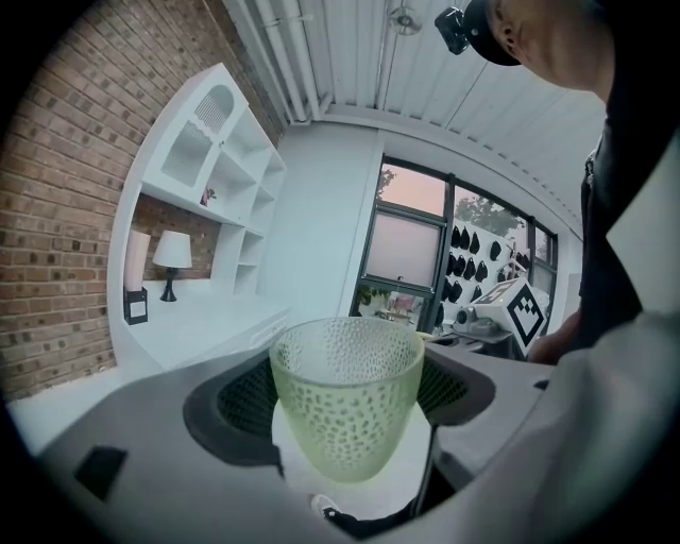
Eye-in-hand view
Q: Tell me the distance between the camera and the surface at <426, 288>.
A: 162.4 centimetres.
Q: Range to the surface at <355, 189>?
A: 139.7 centimetres.
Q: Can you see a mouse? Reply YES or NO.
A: NO.
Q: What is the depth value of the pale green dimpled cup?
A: 4.7 centimetres.
